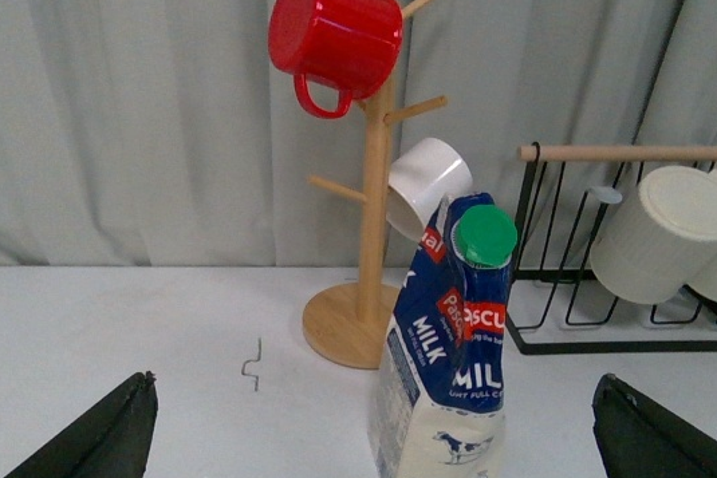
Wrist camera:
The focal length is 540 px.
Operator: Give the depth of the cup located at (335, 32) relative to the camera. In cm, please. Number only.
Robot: 32.9
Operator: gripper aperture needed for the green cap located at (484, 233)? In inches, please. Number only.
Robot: 1.1
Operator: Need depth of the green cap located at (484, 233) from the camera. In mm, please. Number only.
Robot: 264
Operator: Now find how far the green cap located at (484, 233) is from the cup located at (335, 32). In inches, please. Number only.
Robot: 6.3
